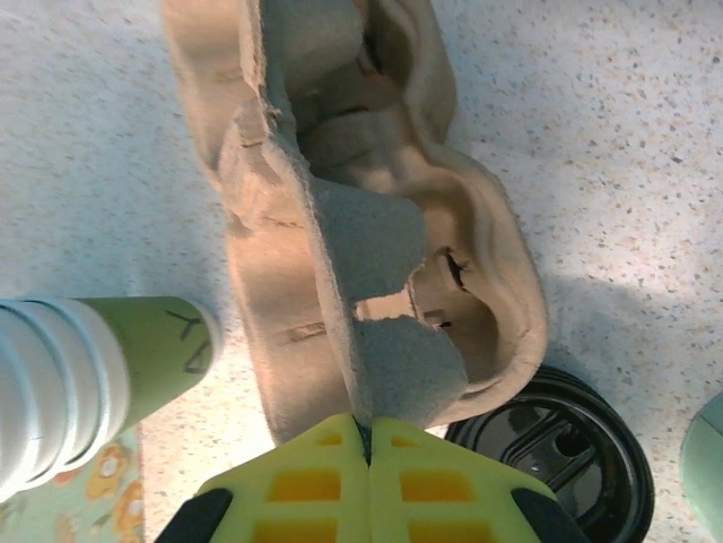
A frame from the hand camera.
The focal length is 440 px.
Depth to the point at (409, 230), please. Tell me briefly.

About 12.3cm from the camera.

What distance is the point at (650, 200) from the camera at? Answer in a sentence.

The point at (650, 200) sits about 22.7cm away.

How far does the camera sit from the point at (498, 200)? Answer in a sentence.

Its depth is about 15.4cm.

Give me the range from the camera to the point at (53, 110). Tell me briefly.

Roughly 34.1cm from the viewpoint.

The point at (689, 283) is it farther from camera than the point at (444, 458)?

Yes

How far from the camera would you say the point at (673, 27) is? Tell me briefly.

Estimated at 21.9cm.

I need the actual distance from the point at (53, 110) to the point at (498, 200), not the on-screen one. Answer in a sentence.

I get 35.9cm.

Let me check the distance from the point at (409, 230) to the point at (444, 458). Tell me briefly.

Close to 6.7cm.

